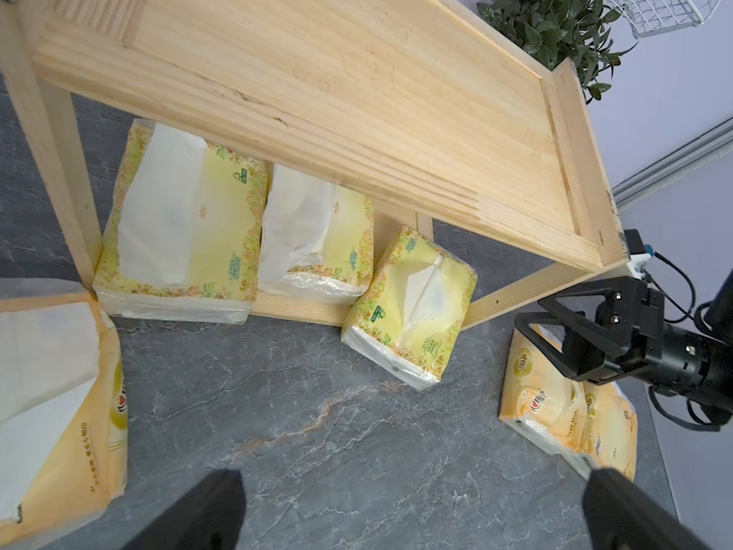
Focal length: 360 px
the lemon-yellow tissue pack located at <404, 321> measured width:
0.096 meters.
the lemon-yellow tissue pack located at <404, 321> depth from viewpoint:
0.335 meters.
